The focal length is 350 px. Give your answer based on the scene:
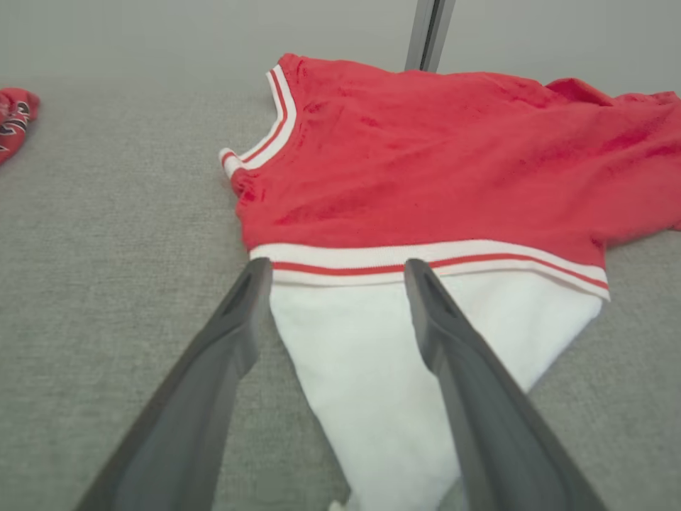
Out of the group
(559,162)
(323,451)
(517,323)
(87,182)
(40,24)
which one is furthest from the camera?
(40,24)

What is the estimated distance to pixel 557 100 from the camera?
1.083ft

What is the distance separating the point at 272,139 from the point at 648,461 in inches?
9.71

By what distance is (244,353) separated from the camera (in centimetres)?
8.1

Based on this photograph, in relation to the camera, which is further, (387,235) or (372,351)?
(387,235)

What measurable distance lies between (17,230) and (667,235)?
36.0 centimetres

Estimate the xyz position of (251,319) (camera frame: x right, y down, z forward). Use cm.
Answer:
(-2.1, 1.5, 8.3)

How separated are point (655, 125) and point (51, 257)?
420 mm

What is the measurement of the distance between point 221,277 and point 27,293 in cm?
8.2

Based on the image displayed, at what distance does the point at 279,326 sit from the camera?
0.137 meters

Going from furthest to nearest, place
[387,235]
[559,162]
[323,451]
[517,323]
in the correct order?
[559,162]
[387,235]
[517,323]
[323,451]

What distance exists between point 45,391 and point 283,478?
0.090m

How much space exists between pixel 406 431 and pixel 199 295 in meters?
0.099

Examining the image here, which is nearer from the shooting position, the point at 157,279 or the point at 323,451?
the point at 323,451

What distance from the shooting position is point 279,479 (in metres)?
0.111

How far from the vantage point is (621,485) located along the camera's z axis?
0.116 meters

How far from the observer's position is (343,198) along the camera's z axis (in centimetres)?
17.2

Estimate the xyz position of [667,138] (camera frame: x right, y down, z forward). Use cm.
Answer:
(25.6, -9.1, 25.3)

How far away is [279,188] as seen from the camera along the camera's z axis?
0.604 ft

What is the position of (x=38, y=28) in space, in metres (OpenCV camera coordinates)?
(-0.515, -0.386, 0.559)

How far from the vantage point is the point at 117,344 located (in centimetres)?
13.4

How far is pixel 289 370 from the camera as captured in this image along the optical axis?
0.132 m
